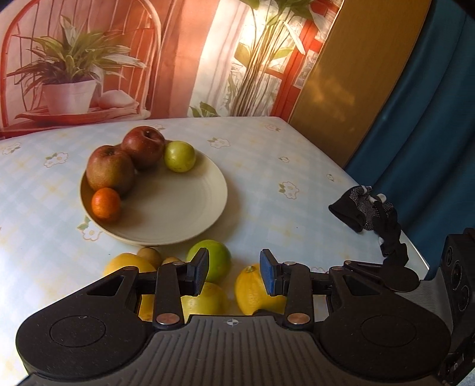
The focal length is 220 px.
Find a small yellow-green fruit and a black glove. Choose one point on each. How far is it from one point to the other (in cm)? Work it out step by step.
Small yellow-green fruit: pixel (180, 156), depth ≈ 29.8 cm
Black glove: pixel (365, 211), depth ≈ 36.6 cm
Difference across the image ≈ 33.2 cm
Depth difference = 36.6 - 29.8 = 6.8 cm
Distance = √(difference across the image² + depth difference²) = √(33.2² + 6.8²) = 33.9 cm
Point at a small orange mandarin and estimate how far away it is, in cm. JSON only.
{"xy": [105, 205], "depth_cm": 20.7}
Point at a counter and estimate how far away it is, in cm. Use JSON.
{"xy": [296, 190], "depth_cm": 38.3}
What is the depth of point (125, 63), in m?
0.384
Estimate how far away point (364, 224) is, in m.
0.345
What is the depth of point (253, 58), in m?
0.529
